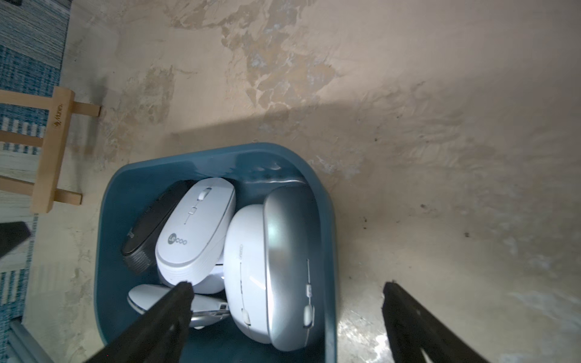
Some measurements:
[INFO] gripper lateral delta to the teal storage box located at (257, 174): 3 centimetres to the left.
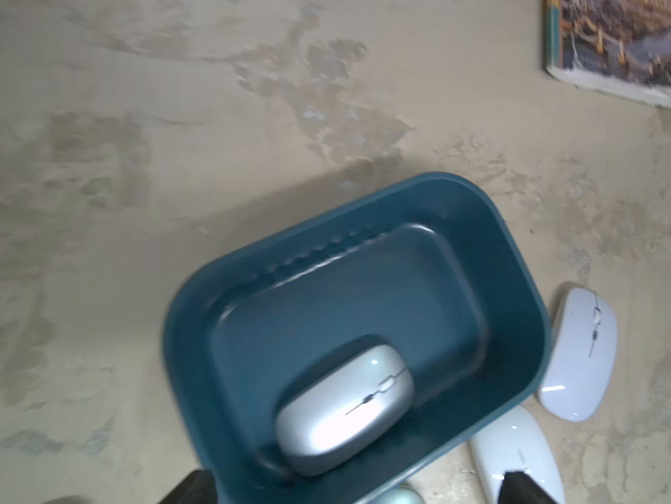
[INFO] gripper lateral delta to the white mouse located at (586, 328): 20 centimetres to the right.
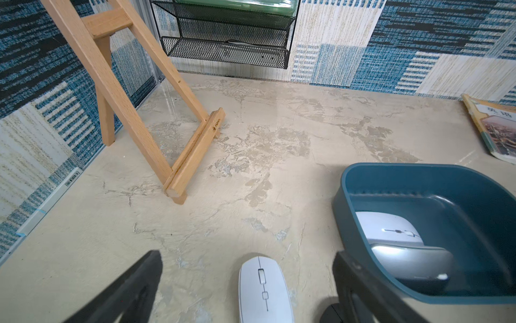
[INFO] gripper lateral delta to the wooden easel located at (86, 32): 17 centimetres to the left.
